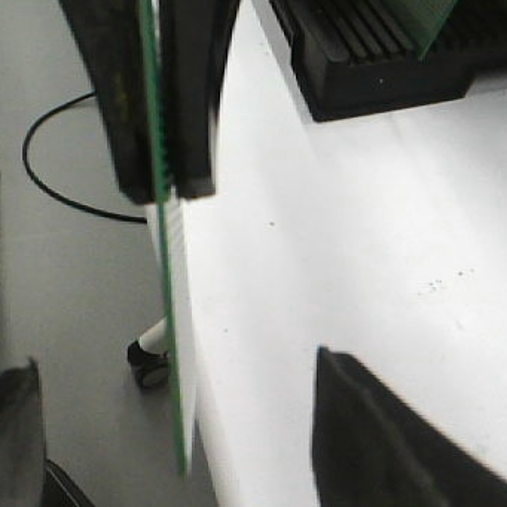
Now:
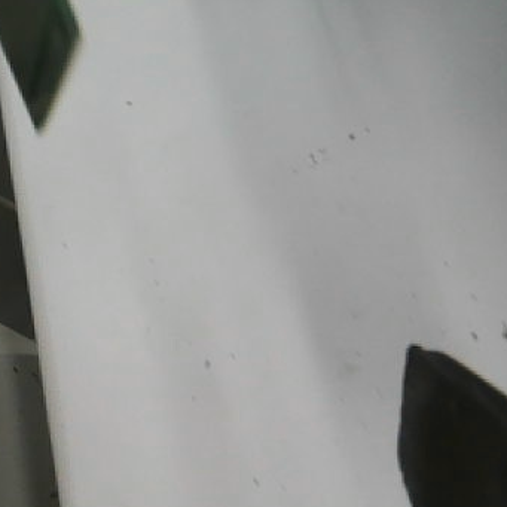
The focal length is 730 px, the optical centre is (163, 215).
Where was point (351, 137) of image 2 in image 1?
[461, 273]
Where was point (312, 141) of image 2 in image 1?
[430, 274]
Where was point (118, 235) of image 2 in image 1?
[274, 327]
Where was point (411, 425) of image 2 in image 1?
on the gripper
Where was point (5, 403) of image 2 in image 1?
out of view
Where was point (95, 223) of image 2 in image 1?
[253, 315]
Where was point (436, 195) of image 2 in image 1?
out of view
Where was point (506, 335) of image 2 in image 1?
out of view
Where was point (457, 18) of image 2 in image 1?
out of view
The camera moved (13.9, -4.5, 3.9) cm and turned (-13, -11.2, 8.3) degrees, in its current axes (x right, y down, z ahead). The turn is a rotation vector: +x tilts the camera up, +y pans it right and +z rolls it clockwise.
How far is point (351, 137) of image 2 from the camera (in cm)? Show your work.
Match in image 1: (461, 273)
Lens distortion: small
With the camera's turn undone = (461, 273) rotated by (13, 11.2, -8.3) degrees = (644, 43)
Shift in x = 644 - 351 = 293 px
Pixels from centre = 644 - 163 = 481 px
Depth = (focal length * move right - pixels from centre * move ahead) / shift = (730 * 13.9 - 481 * 3.9) / 293 = (10147 - 1875.9) / 293 = 8271.1 / 293 = 28.2 cm
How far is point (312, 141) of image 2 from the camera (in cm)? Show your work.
Match in image 1: (430, 274)
Lens distortion: small
With the camera's turn undone = (430, 274) rotated by (13, 11.2, -8.3) degrees = (606, 50)
Shift in x = 606 - 312 = 294 px
Pixels from centre = 606 - 163 = 443 px
Depth = (focal length * move right - pixels from centre * move ahead) / shift = (730 * 13.9 - 443 * 3.9) / 294 = (10147 - 1727.7) / 294 = 8419.3 / 294 = 28.6 cm
